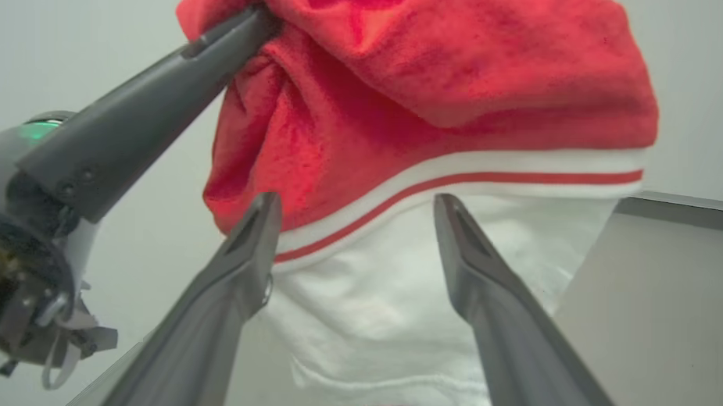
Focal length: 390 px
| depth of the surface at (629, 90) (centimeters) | 10.9 |
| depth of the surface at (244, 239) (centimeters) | 9.3 |
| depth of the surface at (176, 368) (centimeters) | 6.2 |
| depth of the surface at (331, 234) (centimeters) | 13.0 |
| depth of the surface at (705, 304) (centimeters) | 62.4 |
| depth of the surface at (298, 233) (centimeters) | 12.9 |
